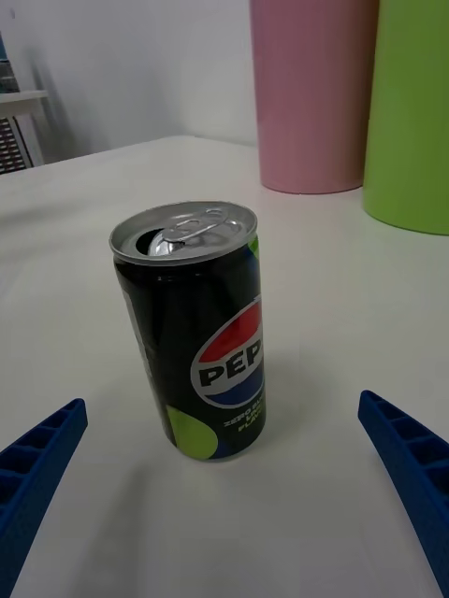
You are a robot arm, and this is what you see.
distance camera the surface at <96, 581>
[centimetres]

It's roughly 13.1 centimetres from the lens.

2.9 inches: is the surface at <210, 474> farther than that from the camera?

yes

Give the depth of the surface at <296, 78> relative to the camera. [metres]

It's roughly 0.392 metres from the lens.

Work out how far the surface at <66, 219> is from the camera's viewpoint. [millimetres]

About 476 millimetres from the camera.

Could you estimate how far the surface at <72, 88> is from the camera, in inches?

Around 56.4 inches.

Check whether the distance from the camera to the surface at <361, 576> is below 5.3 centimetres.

no

